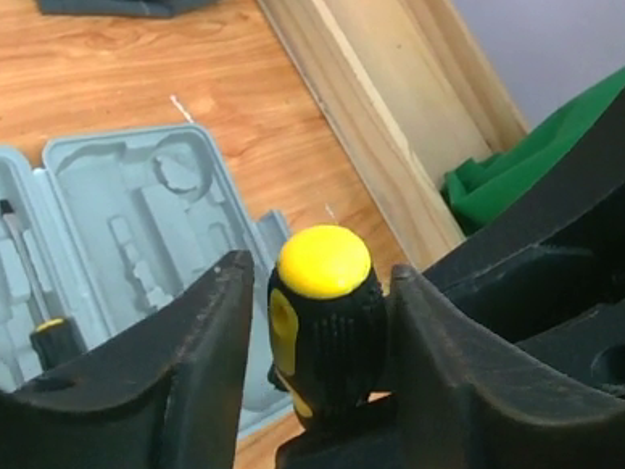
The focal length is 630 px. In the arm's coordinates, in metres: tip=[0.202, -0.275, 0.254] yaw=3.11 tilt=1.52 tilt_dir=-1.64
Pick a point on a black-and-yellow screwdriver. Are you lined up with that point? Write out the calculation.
Black-and-yellow screwdriver: at (329, 319)
Going straight down, the gripper lands at: (31, 463)
Offset right in the picture ≈ -0.010 m (measured in the arm's xy plane; from this camera angle, the point appears right of the landing spot)
Offset up in the picture ≈ -0.021 m (measured in the arm's xy plane; from this camera angle, the point appears above the landing spot)
Picture right, in the arm's axes = (cos(yaw), sin(yaw)) = (cos(3.11), sin(3.11)) = (-1.000, 0.032)
Picture up, in the arm's axes = (-sin(yaw), cos(yaw)) = (-0.032, -1.000)
Move = offset right * picture right + offset up * picture up = -0.010 * (-1.000, 0.032) + (-0.021) * (-0.032, -1.000) = (0.011, 0.021) m
New position = tip + move = (0.202, -0.275) + (0.011, 0.021) = (0.213, -0.254) m
Length of the move = sqrt(0.011^2 + 0.021^2) = 0.024 m
Lined up (within 0.02 m)? 0.024 >= 0.02, so no
